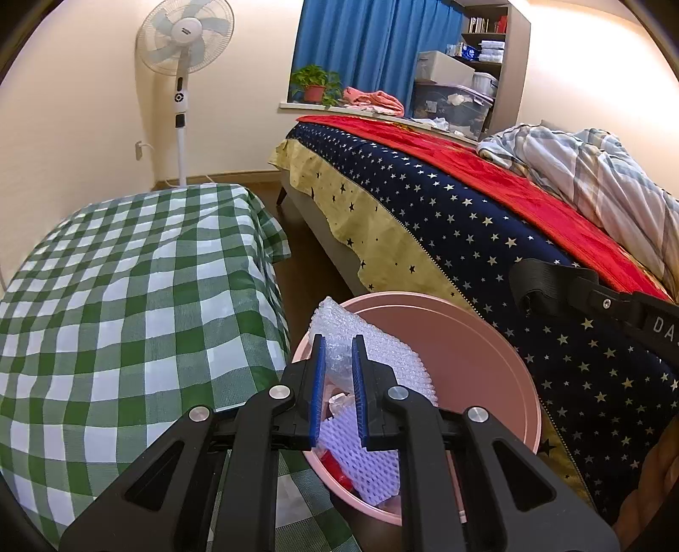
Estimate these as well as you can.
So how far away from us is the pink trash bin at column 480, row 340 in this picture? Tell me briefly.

Close to 0.274 m.

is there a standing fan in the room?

yes, near the back wall

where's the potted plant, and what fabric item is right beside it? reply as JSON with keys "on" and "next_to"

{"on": "window sill", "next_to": "folded pink cloth"}

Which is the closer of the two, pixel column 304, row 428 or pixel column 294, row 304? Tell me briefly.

Pixel column 304, row 428 is closer.

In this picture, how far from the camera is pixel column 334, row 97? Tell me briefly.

Somewhere near 1.500 m.

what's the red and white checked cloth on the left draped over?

The checked cloth on the left is green and white, not red and white, and it hides whatever is under it.

